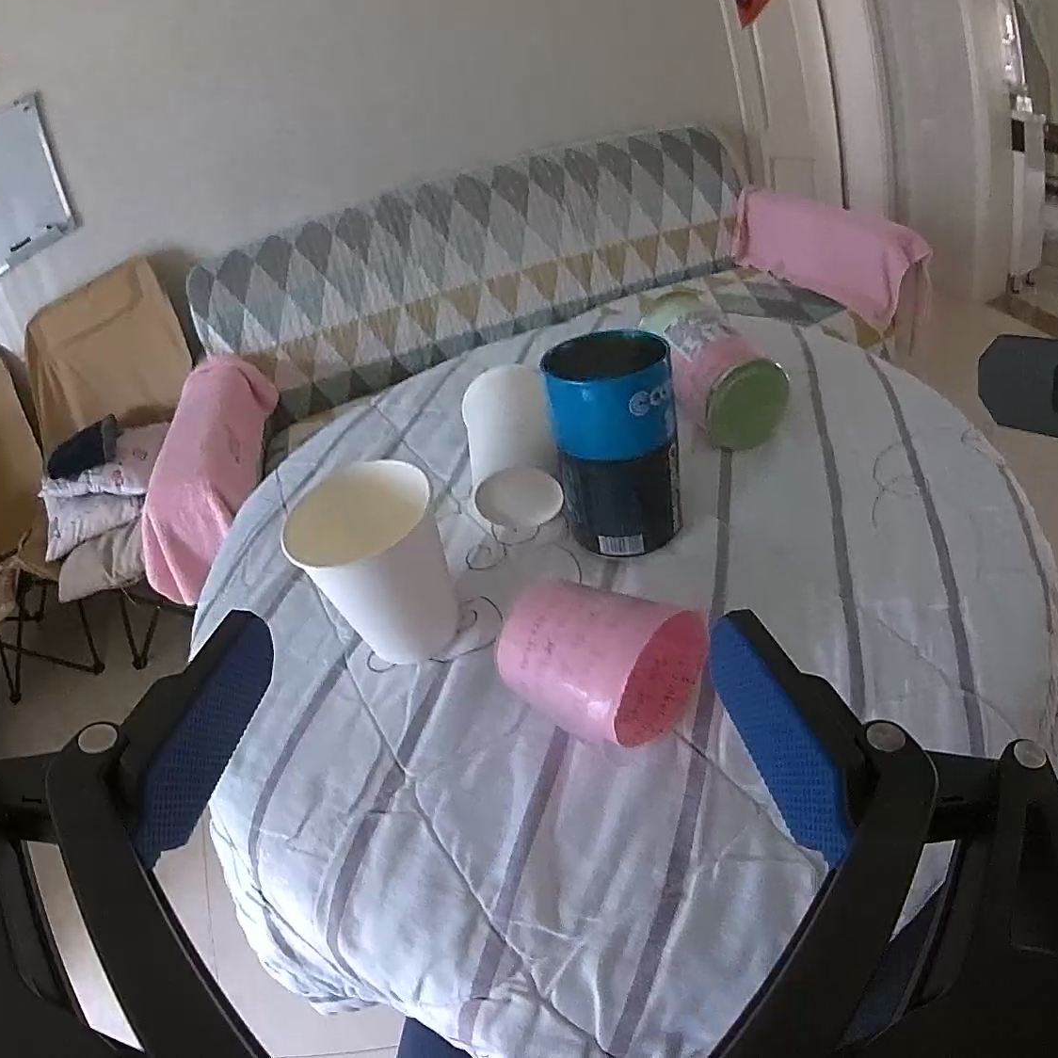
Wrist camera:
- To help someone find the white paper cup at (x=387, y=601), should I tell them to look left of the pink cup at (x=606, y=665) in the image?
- yes
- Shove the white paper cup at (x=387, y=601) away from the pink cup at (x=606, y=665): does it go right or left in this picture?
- left
